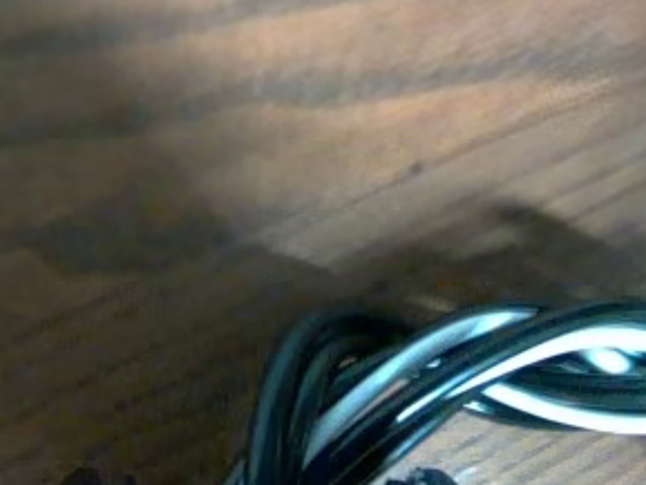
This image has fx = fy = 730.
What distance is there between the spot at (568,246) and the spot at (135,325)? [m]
approx. 0.080 m

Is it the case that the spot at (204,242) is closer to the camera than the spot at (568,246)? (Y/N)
Y

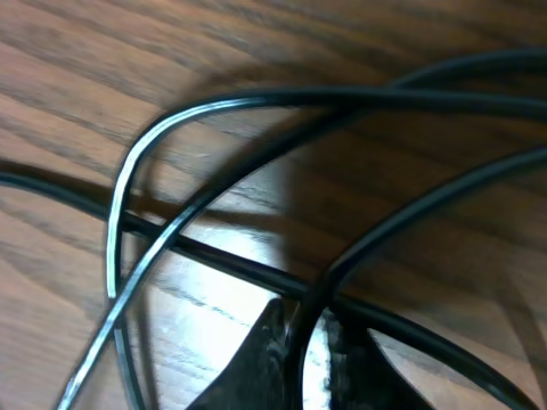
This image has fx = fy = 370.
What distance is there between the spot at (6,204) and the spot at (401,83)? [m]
approx. 0.112 m

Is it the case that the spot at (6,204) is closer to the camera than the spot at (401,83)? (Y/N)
N

